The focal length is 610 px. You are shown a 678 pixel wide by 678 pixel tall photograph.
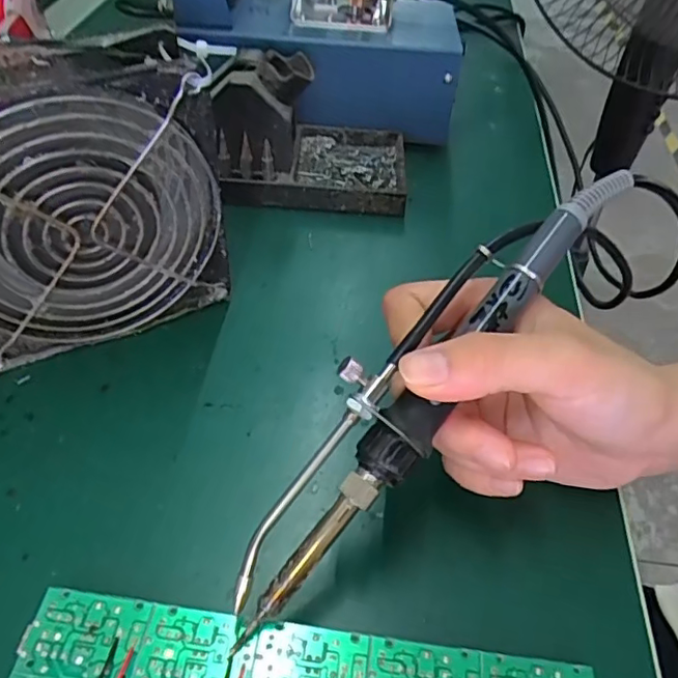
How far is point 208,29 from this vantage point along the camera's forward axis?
0.376 m

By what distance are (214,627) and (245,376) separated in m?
0.115

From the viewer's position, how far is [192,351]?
287 millimetres

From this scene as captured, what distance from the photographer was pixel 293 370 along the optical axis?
0.928 ft

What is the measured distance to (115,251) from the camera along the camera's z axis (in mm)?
258

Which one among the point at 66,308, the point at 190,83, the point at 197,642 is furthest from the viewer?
the point at 66,308

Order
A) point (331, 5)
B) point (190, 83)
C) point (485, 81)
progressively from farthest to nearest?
point (485, 81) → point (331, 5) → point (190, 83)

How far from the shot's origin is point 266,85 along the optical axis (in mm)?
340

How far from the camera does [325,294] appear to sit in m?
0.319

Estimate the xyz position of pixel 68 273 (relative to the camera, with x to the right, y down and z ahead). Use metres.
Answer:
(-0.114, -0.028, 0.257)

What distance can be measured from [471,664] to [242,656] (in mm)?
71

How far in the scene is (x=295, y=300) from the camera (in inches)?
12.43

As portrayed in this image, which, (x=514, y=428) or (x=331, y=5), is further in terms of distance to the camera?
(x=331, y=5)

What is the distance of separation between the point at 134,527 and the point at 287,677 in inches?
3.18

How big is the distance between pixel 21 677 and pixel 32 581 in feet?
0.131

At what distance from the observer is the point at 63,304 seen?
0.868 feet

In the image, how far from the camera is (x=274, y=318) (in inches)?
12.01

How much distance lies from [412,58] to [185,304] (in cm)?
21.1

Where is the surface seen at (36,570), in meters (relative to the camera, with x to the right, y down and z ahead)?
(-0.107, 0.082, 0.216)

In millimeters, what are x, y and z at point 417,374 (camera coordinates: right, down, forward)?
(25, 12, 197)

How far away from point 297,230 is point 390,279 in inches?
2.53

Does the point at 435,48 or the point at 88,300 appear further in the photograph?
the point at 435,48
